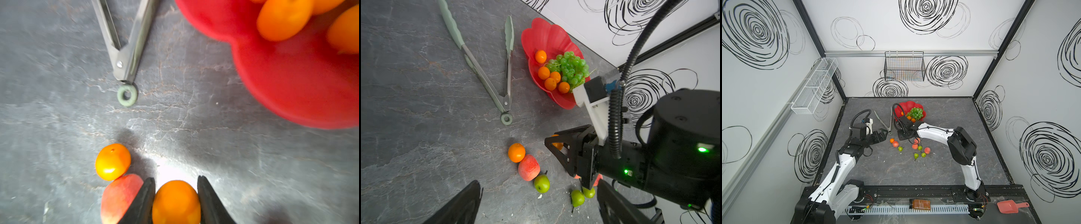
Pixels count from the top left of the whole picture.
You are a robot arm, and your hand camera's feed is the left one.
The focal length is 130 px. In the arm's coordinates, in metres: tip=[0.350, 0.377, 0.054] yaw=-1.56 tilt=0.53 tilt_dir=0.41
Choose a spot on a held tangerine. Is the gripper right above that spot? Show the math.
Held tangerine: pixel (176, 201)
Going straight down, the gripper lands at: (174, 183)
Gap right in the image ≈ 0.006 m
Gap up in the image ≈ 0.001 m
Image right, in the arm's axes = (cos(yaw), sin(yaw)) = (cos(-1.56), sin(-1.56)) = (0.011, -1.000)
Image up, in the arm's axes = (-sin(yaw), cos(yaw)) = (1.000, 0.011)
Move = gap right × image right + gap up × image up = 0.006 × (0.011, -1.000) + 0.001 × (1.000, 0.011) = (0.001, -0.006) m
Goal = tip + move = (0.350, 0.377) + (0.001, -0.006) = (0.351, 0.371) m
Distance to move = √(0.001² + (-0.006)²) = 0.006 m
Lined up (within 0.02 m)? 0.006 < 0.02, so yes
